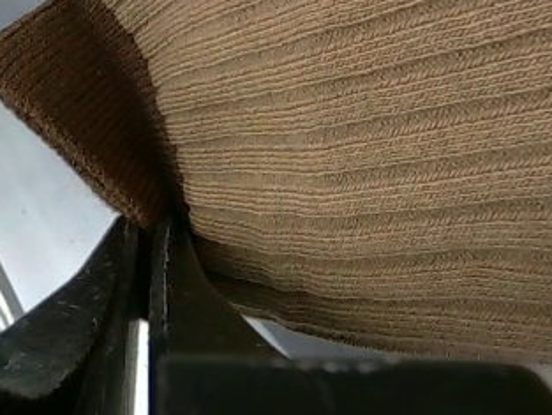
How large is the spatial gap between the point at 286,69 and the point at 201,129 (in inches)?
1.02

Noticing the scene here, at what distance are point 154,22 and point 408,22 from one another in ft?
0.181

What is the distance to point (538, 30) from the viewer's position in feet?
0.248

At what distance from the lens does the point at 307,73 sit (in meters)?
0.099

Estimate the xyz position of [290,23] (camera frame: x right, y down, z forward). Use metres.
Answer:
(0.002, -0.026, 0.098)

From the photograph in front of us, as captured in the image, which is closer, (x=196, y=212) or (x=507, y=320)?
(x=507, y=320)

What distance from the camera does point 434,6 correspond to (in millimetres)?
83

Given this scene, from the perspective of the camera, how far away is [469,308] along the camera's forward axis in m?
0.094

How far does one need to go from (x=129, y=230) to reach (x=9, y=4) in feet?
0.322

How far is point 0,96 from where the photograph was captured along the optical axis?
0.128 metres

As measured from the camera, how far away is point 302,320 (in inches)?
4.64

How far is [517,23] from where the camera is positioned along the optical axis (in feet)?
0.252

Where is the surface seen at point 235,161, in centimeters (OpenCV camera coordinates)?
(-0.7, -0.8, 11.7)

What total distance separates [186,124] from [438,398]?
0.096m

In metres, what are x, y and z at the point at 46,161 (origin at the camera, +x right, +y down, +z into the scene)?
(-0.070, -0.014, 0.206)

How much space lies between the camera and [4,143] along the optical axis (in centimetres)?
22.9

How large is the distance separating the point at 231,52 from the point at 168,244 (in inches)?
1.40

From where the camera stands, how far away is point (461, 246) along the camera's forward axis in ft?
0.298

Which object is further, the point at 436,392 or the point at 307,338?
the point at 307,338

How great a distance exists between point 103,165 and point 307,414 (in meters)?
0.108

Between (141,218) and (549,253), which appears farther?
(141,218)

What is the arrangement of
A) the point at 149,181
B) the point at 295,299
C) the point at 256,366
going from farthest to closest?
the point at 149,181, the point at 295,299, the point at 256,366

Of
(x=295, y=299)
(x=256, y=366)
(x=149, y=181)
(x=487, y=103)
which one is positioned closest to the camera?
(x=256, y=366)
